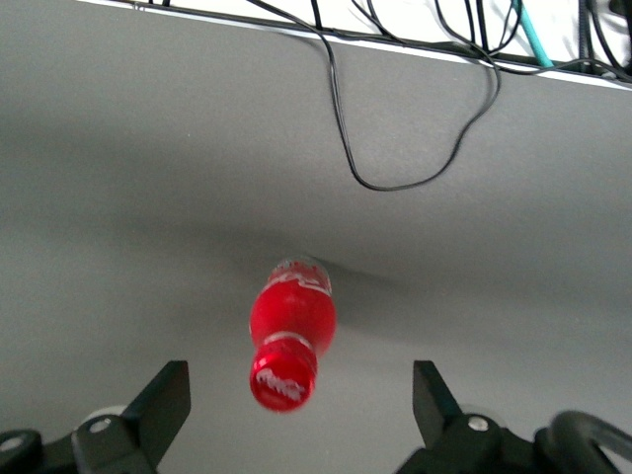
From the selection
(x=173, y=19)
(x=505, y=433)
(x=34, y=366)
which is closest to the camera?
(x=505, y=433)

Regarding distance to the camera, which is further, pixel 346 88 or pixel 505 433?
pixel 346 88

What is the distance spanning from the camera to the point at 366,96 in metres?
0.320

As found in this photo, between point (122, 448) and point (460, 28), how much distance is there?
0.364 meters

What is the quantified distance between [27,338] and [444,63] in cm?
43.3

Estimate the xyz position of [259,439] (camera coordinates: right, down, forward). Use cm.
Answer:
(-5.6, 18.5, 34.6)

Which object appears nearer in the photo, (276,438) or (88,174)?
(88,174)

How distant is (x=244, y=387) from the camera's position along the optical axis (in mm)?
341

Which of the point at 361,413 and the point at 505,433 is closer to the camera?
the point at 505,433

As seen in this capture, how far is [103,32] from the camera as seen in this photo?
12.17 inches

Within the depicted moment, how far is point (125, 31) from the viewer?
310 mm

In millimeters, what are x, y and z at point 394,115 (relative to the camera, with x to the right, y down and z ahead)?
(63, -104, 322)

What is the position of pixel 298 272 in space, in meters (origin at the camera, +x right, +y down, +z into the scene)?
(-0.015, 0.024, 0.266)

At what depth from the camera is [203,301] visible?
0.332 metres

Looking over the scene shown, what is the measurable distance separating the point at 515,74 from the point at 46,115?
39.6 cm

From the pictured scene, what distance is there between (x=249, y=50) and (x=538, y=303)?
33.5 centimetres

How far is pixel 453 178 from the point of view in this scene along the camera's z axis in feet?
1.077

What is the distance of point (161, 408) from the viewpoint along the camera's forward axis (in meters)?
0.117

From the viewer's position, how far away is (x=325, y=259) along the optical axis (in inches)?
13.06

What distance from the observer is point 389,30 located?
1.046 feet

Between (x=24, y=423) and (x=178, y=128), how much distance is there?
0.297 metres

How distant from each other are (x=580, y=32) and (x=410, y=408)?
1.190ft

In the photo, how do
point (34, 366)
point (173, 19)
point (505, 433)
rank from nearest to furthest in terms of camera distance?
1. point (505, 433)
2. point (173, 19)
3. point (34, 366)
